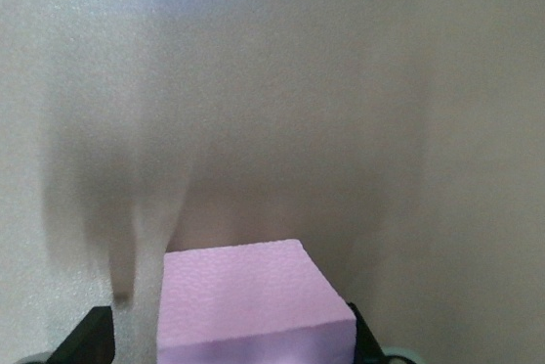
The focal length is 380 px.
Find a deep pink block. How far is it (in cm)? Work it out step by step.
Location: (258, 330)
Edges: (159, 321), (355, 321)
Size in pixels = 355 − 159 = 196 px
Real size ≈ 5.7 cm
Distance = focal length × real size ÷ size in pixels = 380 × 5.7 ÷ 196 = 11.1 cm
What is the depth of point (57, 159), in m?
0.141
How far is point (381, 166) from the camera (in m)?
0.163
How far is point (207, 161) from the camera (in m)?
0.151
